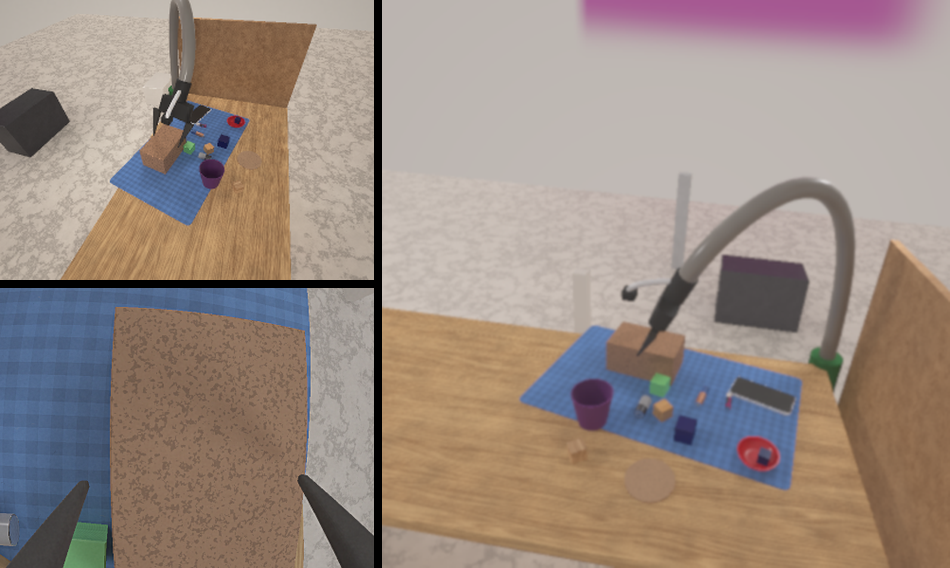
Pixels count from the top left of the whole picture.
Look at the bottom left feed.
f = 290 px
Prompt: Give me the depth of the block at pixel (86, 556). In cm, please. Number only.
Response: 17.7

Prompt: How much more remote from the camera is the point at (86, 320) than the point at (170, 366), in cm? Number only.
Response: 7.2

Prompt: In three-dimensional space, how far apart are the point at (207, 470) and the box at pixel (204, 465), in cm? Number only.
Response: 0.3

